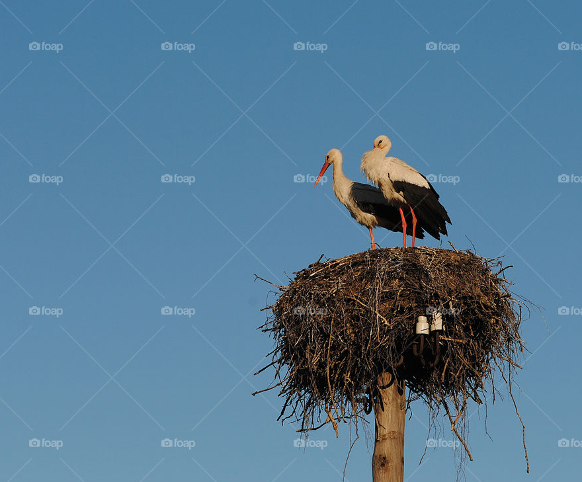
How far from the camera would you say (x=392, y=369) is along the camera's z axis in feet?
58.9

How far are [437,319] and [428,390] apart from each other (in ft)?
4.47

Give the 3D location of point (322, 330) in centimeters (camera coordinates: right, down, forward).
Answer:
(34, 97, 1839)

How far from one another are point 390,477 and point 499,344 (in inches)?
78.3

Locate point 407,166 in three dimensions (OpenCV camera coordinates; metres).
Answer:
(1.72, -1.10, 24.86)

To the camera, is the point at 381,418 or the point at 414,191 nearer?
the point at 381,418

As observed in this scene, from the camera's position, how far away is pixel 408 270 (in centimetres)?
1884

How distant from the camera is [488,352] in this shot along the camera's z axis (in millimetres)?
18255

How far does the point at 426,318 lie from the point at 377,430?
133 centimetres

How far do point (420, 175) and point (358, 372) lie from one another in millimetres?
7143

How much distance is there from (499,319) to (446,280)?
2.35ft

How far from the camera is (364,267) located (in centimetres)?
1937

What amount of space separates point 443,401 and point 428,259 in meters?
1.79

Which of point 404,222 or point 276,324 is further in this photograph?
point 404,222

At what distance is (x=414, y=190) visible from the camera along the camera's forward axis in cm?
2423

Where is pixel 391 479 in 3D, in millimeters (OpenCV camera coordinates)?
(1025, 2436, 17288)

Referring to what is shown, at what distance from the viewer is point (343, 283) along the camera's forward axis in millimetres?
18981

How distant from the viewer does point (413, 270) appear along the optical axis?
18807mm

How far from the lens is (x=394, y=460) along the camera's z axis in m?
17.5

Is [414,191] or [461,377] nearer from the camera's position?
[461,377]

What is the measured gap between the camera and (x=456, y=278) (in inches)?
731
